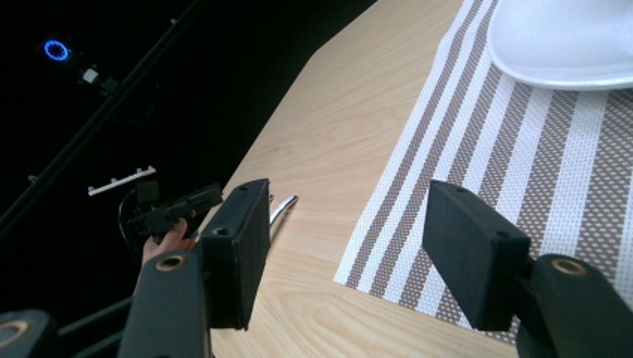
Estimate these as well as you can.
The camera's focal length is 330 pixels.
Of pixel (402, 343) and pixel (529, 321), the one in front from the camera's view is pixel (529, 321).
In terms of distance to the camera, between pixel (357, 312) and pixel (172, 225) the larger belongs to pixel (172, 225).
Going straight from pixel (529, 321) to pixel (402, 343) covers 94 mm.
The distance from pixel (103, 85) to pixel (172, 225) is 853 mm.
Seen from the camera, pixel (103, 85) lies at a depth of 1033 mm.
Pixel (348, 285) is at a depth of 196 mm.
